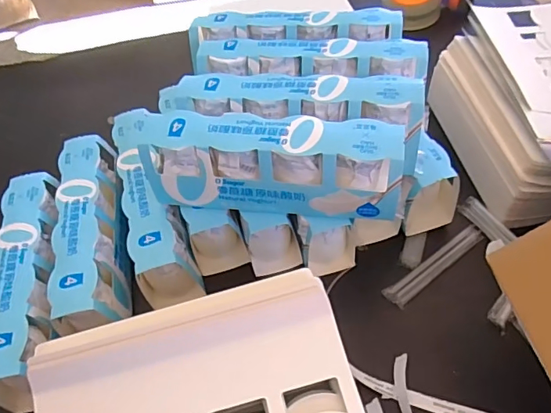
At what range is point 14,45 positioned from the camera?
7.511 feet

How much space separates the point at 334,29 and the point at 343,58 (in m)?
0.069

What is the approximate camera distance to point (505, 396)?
0.495m

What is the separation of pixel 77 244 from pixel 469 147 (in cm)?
51.9

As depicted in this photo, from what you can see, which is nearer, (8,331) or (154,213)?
(8,331)

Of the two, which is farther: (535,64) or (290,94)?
(535,64)

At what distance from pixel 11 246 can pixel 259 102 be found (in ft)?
1.070

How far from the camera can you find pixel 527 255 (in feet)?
1.410

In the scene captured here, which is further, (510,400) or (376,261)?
(376,261)

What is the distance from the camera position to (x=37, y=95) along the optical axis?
2.844ft

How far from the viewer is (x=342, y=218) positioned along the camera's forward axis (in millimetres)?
540

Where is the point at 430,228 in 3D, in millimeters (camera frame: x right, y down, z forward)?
(195, 27, 611)

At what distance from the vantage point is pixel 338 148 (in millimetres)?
469

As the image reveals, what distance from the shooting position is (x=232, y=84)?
54.0cm

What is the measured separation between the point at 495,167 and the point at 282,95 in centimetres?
28.9

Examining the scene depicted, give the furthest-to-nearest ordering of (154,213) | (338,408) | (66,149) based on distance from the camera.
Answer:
1. (66,149)
2. (154,213)
3. (338,408)

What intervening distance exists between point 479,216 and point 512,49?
0.920ft

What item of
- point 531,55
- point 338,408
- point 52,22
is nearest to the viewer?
point 338,408

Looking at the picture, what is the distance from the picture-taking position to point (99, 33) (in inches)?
90.46

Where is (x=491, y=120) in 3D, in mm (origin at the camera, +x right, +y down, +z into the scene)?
(275, -110, 618)

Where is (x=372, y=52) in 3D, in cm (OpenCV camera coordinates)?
(10.9, -17.5, 54.8)

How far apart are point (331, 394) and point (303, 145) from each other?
0.757ft

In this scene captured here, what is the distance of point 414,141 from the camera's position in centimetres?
52.3
